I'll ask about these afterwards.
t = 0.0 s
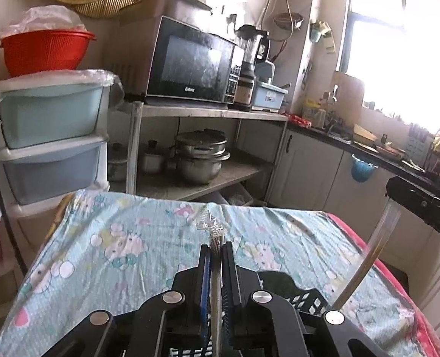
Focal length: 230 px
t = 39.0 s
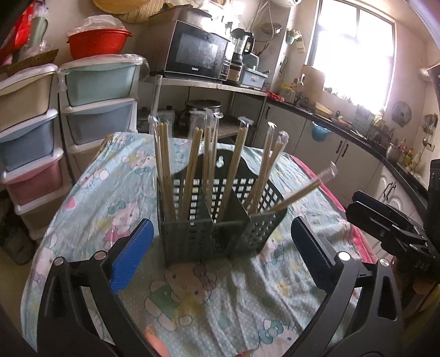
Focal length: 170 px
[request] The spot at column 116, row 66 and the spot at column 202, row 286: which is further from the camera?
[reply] The spot at column 116, row 66 is more distant.
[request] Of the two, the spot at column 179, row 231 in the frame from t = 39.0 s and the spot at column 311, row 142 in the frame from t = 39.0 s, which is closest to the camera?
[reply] the spot at column 179, row 231 in the frame from t = 39.0 s
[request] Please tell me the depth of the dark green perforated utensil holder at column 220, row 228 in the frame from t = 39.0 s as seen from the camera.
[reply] The camera is 8.1 inches from the dark green perforated utensil holder at column 220, row 228 in the frame from t = 39.0 s.
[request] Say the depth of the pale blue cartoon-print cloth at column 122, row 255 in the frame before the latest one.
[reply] Approximately 14.6 inches.
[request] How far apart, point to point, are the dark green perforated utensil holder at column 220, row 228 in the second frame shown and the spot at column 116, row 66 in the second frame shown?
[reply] Straight line: 24.2 inches.
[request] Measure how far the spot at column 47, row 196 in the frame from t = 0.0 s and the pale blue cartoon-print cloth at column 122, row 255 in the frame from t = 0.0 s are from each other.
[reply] That's roughly 13.3 inches.
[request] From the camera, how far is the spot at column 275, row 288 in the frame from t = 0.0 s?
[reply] About 8.0 inches from the camera.
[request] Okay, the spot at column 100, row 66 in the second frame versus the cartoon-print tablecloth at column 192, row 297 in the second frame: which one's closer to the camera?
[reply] The cartoon-print tablecloth at column 192, row 297 in the second frame sits closer.
